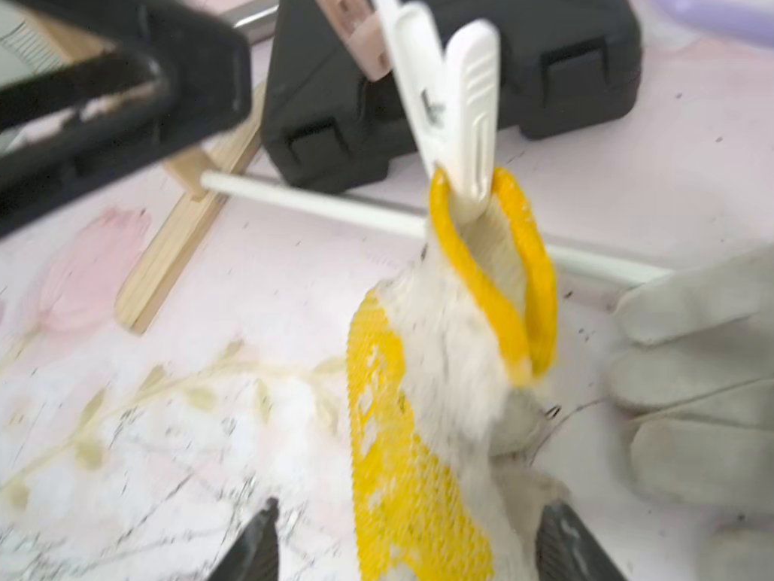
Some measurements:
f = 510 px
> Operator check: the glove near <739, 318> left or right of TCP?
right
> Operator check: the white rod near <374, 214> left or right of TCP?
left
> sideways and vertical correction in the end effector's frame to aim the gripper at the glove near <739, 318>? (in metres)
0.145 m right, 0.037 m down
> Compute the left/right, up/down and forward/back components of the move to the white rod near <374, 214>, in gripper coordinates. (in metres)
0.020 m left, 0.032 m down, 0.219 m forward
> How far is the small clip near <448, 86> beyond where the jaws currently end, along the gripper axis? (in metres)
0.063 m
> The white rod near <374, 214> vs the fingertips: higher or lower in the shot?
higher
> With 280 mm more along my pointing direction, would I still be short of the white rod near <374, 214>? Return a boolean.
false
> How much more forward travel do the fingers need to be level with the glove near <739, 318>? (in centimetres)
12.3 cm
